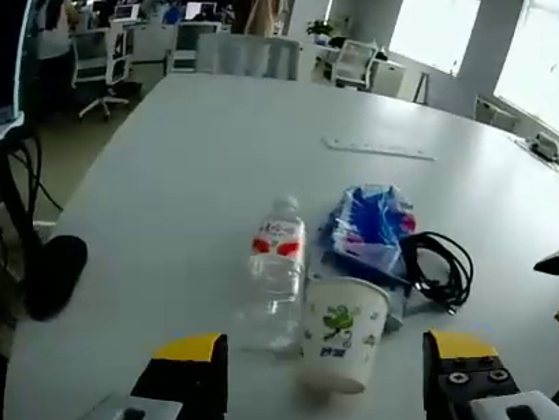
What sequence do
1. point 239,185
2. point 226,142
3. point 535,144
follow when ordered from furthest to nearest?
point 535,144
point 226,142
point 239,185

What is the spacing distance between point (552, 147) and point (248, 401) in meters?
1.92

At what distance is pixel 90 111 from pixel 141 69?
164.2cm

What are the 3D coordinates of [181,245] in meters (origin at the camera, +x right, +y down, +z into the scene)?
(-0.111, 0.039, 0.309)

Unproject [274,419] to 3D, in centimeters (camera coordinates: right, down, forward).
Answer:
(-1.1, 15.7, 17.7)

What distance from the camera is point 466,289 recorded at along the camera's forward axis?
0.919 ft

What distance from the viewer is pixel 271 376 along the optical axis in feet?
0.68

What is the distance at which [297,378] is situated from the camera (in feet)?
0.68

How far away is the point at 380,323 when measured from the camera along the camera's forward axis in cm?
20.3

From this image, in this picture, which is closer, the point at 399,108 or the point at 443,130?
the point at 443,130

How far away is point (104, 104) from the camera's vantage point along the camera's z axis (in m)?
2.36

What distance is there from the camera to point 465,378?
0.191 feet

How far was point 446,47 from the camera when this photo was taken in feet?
9.07

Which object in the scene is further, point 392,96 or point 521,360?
point 392,96

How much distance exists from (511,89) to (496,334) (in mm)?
2982

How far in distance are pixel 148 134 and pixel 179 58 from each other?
233.1 centimetres

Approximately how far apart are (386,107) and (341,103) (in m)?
0.22

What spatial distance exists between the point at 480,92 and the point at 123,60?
3734mm

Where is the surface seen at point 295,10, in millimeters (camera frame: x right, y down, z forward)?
(157, -3765, 4532)

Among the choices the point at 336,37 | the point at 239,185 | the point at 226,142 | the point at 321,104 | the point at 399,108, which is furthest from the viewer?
the point at 336,37

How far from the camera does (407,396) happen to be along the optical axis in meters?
0.19

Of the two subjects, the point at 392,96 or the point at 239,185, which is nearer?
the point at 239,185

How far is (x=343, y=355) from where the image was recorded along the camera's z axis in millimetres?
177
